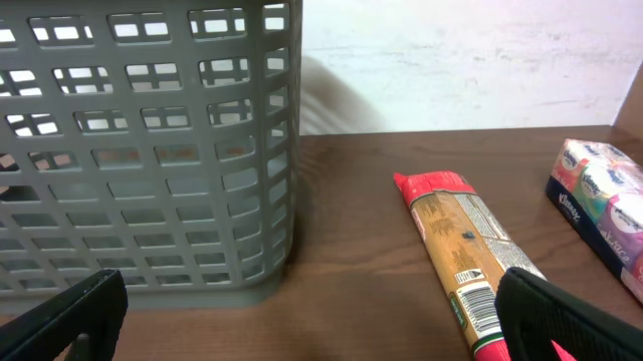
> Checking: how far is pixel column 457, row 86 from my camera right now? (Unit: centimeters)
Roughly 57.8 cm.
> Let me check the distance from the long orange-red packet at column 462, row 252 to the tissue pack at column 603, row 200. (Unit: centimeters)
Roughly 15.7 cm.
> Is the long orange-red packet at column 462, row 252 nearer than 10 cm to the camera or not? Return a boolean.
False
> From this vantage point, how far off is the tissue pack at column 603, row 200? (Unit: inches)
Roughly 12.6 in.
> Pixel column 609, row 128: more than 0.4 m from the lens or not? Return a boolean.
True
